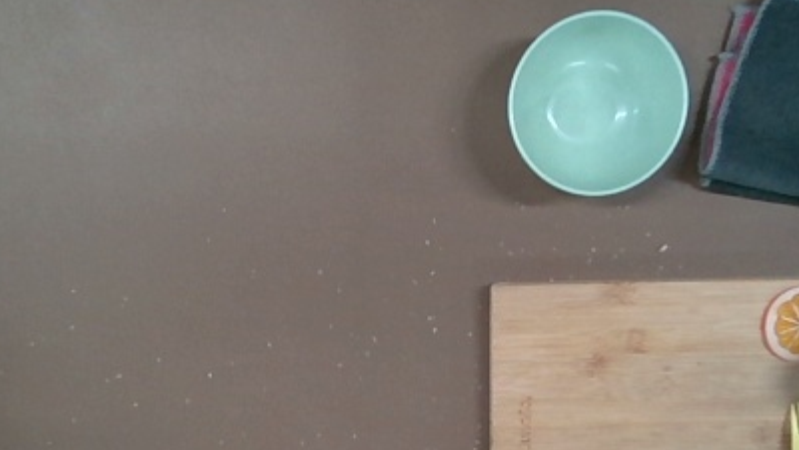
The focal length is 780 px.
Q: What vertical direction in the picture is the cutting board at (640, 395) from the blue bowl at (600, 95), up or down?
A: down
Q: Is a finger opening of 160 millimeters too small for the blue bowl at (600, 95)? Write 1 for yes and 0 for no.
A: 0
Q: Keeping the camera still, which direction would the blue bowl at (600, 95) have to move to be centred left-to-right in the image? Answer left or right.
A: left
